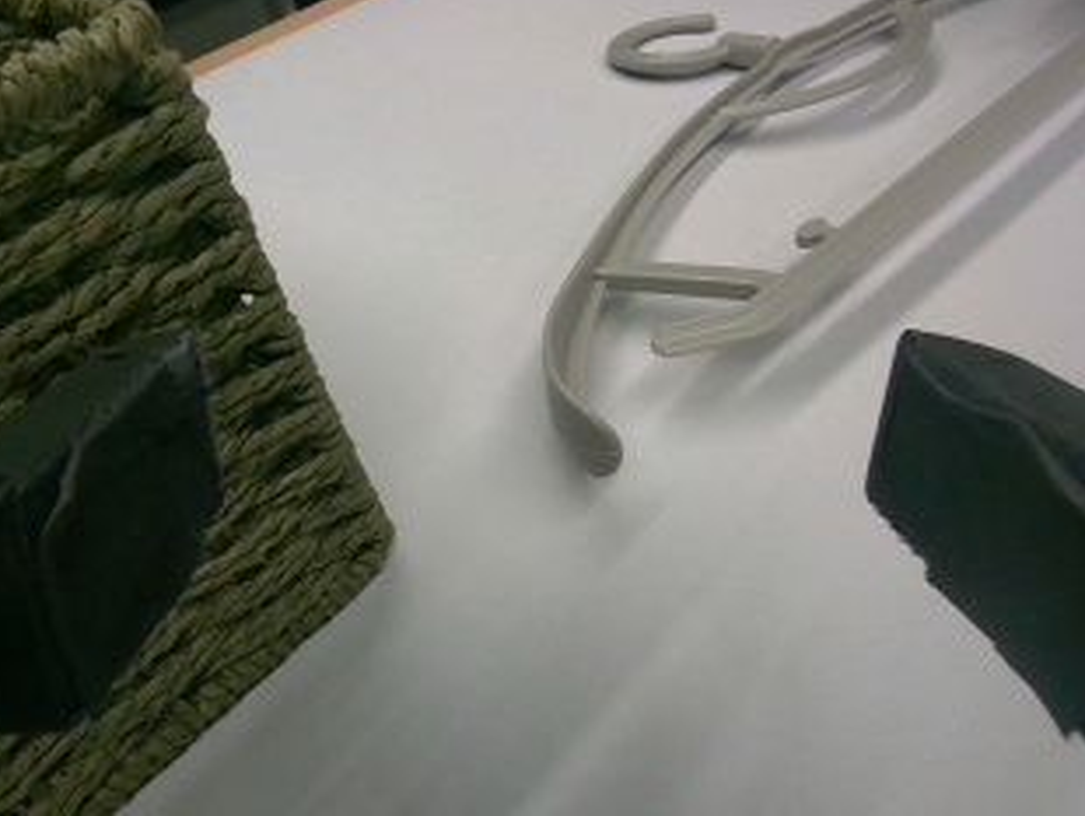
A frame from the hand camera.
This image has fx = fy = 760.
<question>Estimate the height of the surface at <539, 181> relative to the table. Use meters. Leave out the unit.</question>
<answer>0.000</answer>
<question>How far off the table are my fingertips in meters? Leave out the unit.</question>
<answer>0.064</answer>
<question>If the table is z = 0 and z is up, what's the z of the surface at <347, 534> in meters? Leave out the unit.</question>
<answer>0.017</answer>
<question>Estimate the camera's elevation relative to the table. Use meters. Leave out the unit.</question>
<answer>0.143</answer>
